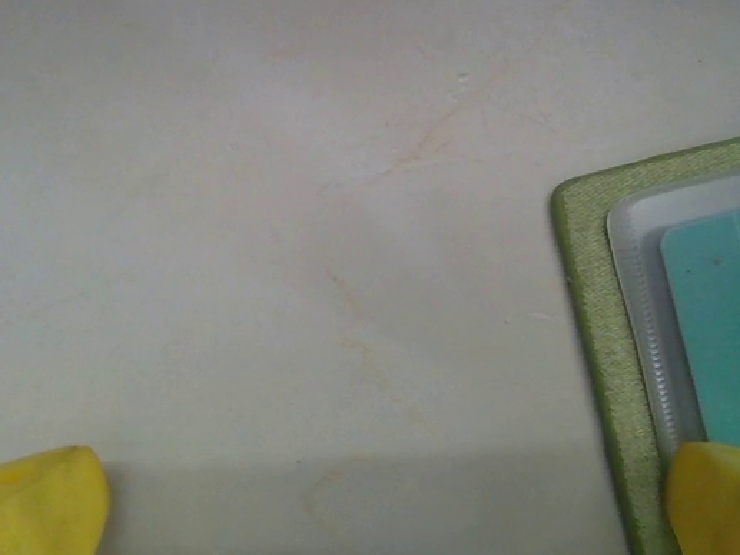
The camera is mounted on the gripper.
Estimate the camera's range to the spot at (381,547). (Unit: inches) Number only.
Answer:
4
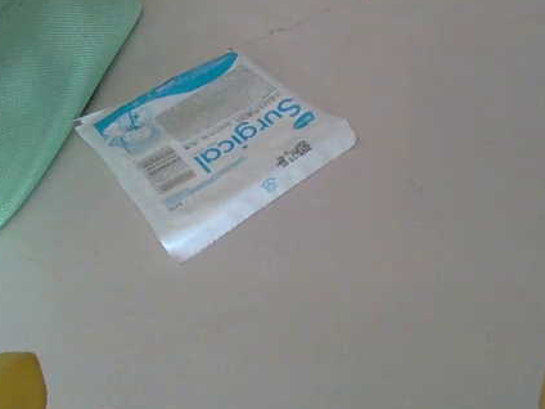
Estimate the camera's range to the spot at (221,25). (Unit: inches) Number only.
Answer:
12
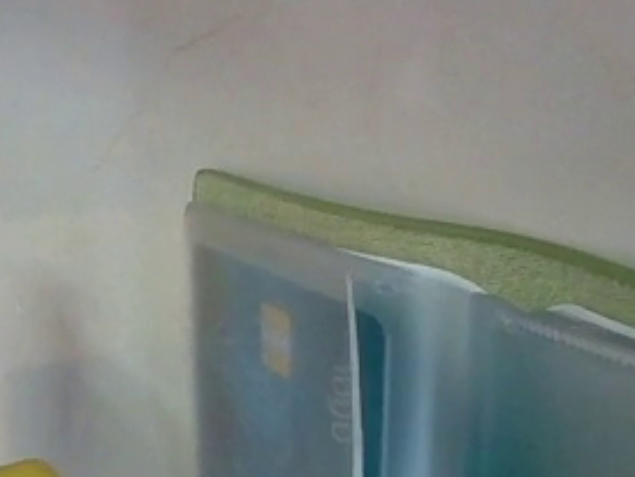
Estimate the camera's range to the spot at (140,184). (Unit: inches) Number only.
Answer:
8
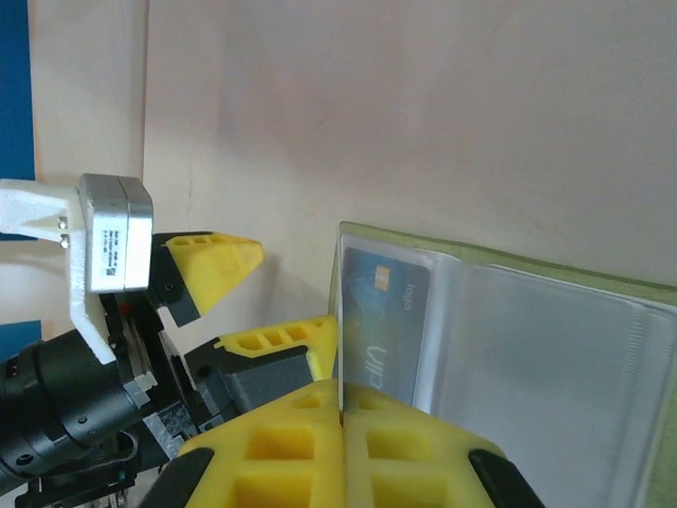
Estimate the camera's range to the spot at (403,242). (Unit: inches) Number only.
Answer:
8
